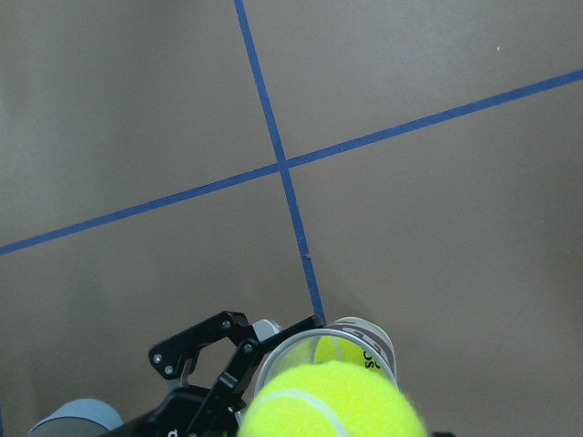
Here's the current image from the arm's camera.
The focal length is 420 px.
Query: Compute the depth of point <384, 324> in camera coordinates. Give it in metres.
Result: Roughly 0.420 metres
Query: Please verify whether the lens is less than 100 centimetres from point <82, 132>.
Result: Yes
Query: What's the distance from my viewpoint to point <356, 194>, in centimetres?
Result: Roughly 44.4 centimetres
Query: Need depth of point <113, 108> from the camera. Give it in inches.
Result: Roughly 20.3 inches
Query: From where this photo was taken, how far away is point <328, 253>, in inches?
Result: Roughly 17.4 inches
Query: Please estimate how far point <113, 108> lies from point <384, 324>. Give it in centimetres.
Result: Roughly 40.6 centimetres
